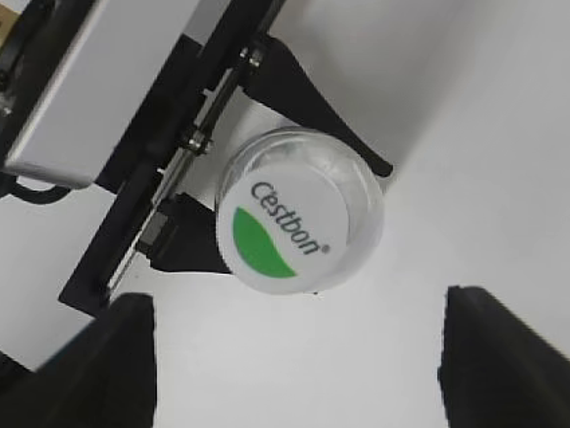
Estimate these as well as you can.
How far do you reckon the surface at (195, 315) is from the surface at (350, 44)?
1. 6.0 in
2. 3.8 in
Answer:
1. 6.0 in
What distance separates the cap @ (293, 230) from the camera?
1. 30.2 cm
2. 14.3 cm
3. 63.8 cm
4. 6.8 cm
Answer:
2. 14.3 cm
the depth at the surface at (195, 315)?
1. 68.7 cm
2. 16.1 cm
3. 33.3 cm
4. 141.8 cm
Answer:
3. 33.3 cm
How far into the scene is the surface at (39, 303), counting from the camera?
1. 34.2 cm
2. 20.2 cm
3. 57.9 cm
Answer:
1. 34.2 cm
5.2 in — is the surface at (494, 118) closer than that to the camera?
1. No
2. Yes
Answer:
1. No
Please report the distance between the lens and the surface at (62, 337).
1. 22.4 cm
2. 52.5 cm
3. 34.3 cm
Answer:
3. 34.3 cm
